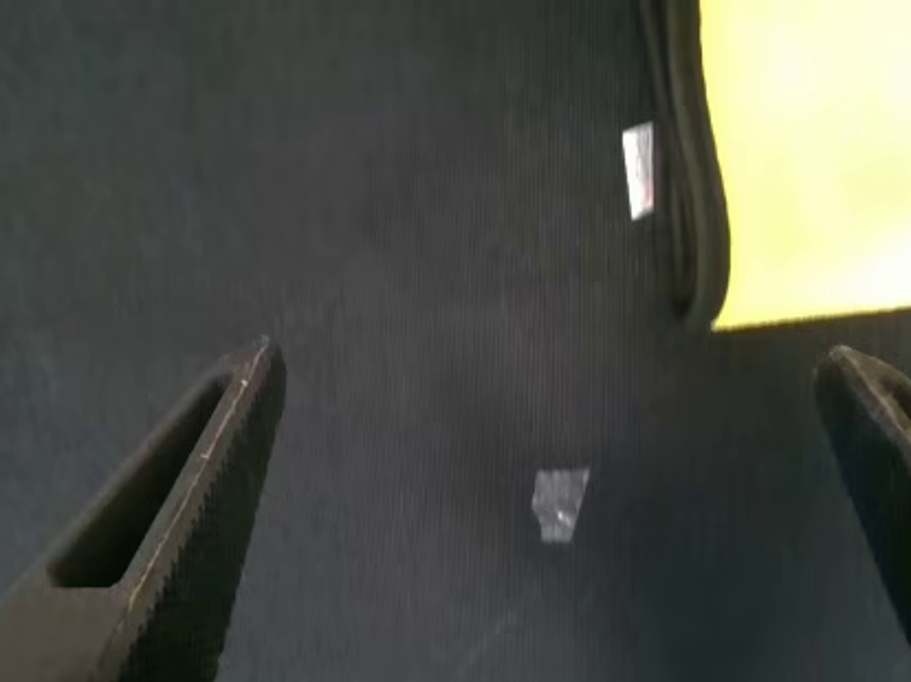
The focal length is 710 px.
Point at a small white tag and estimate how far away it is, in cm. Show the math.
Position in the image: (639, 135)
Edges: (637, 126), (640, 216)
Size in the image = sqrt((640 - 637)^2 + (216 - 126)^2) = 90 px
Real size: about 2.7 cm
Distance from the camera = focal length * real size / size in the image = 710 * 2.7 / 90 = 21.3 cm
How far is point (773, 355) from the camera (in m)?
0.23
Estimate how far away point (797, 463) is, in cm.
24.3
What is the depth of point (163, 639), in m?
0.08
